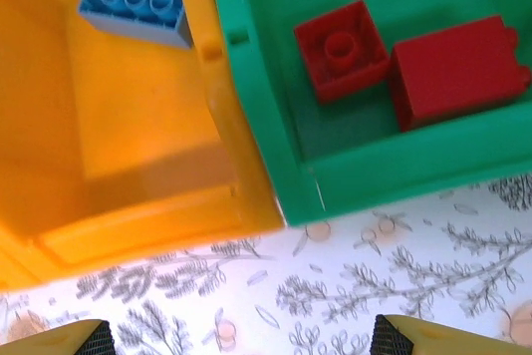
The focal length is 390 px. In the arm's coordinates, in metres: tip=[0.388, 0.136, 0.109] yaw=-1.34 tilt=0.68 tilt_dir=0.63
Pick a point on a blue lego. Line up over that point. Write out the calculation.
Blue lego: at (132, 0)
Going straight down, the gripper lands at: (300, 297)
Gap right in the picture ≈ -0.078 m
Gap up in the picture ≈ 0.154 m
Picture right, in the arm's axes = (cos(yaw), sin(yaw)) = (cos(-1.34), sin(-1.34)) = (0.229, -0.973)
Picture up, in the arm's axes = (-sin(yaw), cos(yaw)) = (0.973, 0.229)
Move = gap right × picture right + gap up × picture up = -0.078 × (0.229, -0.973) + 0.154 × (0.973, 0.229) = (0.132, 0.111) m
Goal = tip + move = (0.388, 0.136) + (0.132, 0.111) = (0.520, 0.247) m
Distance to move = √(0.132² + 0.111²) = 0.172 m
Lined up before moving (within 0.02 m)? 0.172 ≥ 0.02, so no
